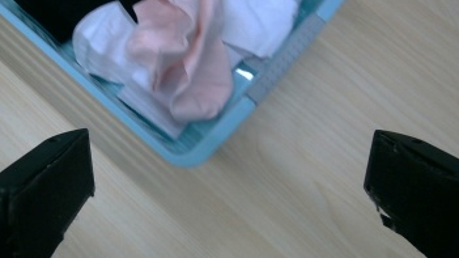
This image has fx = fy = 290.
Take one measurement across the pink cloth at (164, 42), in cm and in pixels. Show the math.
Real size ~ 8.7 cm
Endpoints: (128, 47), (220, 36)
Size in pixels = sqrt((220 - 128)**2 + (47 - 36)**2) = 93 px
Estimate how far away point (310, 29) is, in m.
0.198
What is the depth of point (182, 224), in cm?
25.4
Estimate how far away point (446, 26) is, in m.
0.292
